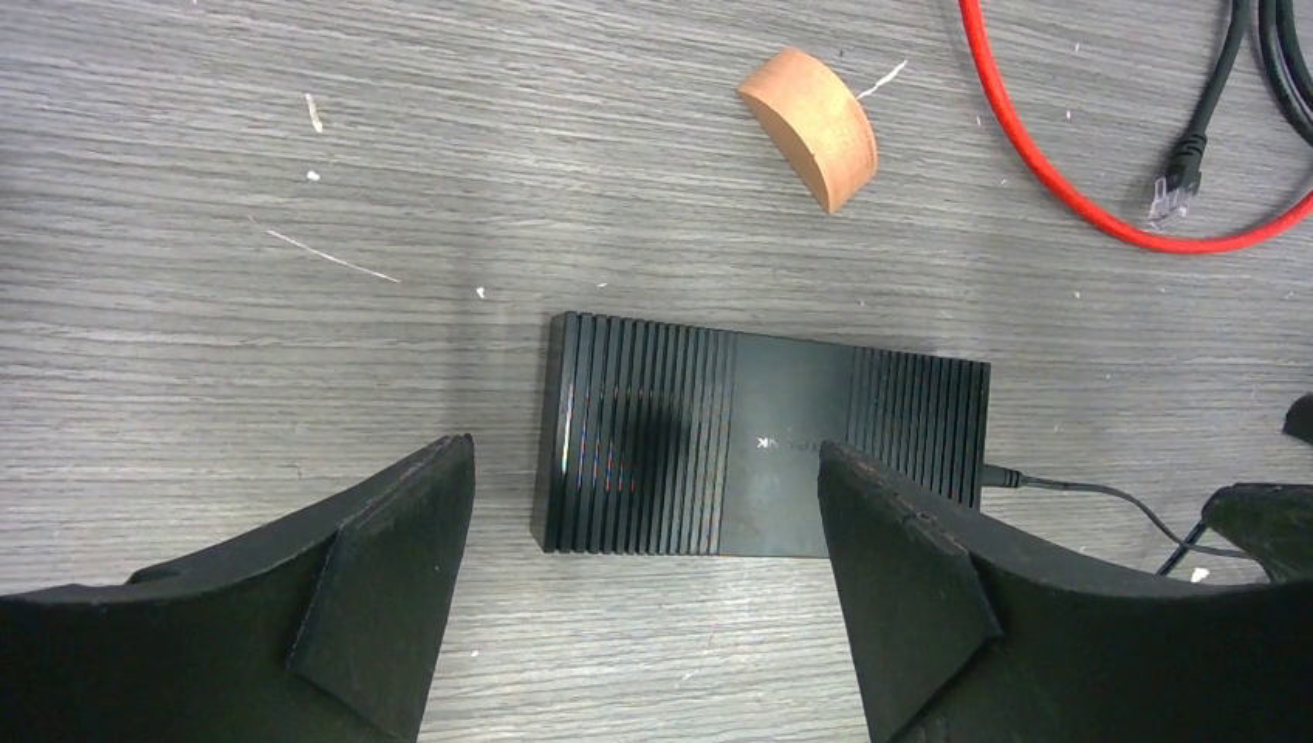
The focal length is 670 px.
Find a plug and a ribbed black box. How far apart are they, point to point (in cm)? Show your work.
Plug: at (1179, 181), depth ≈ 25.6 cm
Ribbed black box: at (691, 410), depth ≈ 18.9 cm
Gap across the image ≈ 21.0 cm
Depth gap = 25.6 - 18.9 = 6.7 cm
Total distance = sqrt(gap across the image^2 + depth gap^2) = sqrt(21.0^2 + 6.7^2) = 22.0 cm
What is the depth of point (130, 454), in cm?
17.4
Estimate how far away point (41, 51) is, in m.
0.170
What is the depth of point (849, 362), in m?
0.202
